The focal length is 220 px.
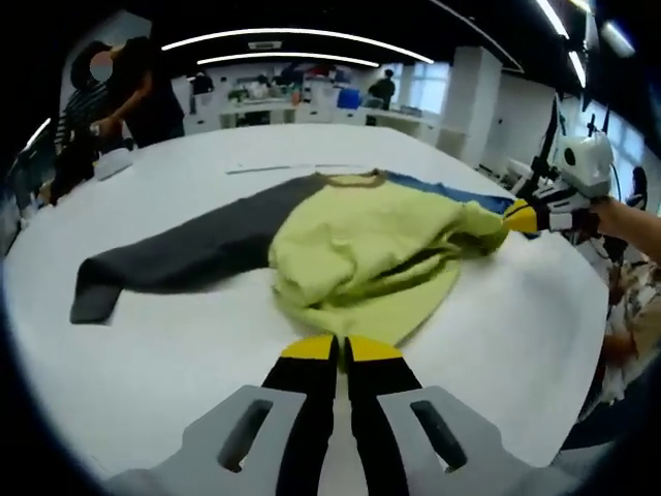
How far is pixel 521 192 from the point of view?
1401 millimetres

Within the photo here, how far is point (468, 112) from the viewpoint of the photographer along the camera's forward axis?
286.7cm

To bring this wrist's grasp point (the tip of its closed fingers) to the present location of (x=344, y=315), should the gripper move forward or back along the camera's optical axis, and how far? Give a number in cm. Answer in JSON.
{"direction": "forward", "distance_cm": 2.8}

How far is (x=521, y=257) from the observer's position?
0.846 feet

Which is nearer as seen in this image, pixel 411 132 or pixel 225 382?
pixel 225 382

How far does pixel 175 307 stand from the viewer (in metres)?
0.15

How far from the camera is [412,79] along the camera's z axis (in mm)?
4047

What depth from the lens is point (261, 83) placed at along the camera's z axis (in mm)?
3935

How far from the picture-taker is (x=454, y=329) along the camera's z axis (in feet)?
0.54

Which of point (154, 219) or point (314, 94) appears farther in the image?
point (314, 94)

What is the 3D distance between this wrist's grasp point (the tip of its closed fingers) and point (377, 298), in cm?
6.6

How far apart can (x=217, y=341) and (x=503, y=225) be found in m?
0.32

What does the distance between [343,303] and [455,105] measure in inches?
176.10

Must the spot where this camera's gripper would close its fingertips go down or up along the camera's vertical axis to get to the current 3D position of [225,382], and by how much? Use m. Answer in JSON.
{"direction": "down", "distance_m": 0.047}

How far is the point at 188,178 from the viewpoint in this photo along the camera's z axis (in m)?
0.36

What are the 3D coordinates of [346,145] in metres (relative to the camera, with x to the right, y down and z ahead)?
(0.021, -0.298, 0.616)

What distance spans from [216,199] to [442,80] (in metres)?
5.16

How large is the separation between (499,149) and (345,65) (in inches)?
161.19

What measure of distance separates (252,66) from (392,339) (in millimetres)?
5902

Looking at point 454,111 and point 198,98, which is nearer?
point 198,98

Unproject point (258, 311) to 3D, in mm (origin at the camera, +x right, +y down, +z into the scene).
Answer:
(-67, 56, 167)

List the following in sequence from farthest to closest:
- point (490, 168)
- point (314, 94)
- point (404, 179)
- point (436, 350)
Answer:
point (490, 168) > point (314, 94) > point (404, 179) > point (436, 350)

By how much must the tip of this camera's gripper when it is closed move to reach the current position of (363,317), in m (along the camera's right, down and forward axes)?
(0.020, 0.004, 0.031)

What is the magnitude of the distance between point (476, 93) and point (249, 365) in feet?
14.28

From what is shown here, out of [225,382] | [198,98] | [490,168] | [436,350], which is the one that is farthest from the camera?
[490,168]

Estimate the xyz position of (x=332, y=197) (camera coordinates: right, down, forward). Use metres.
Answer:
(-0.011, -0.066, 0.310)

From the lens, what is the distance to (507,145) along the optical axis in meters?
3.02
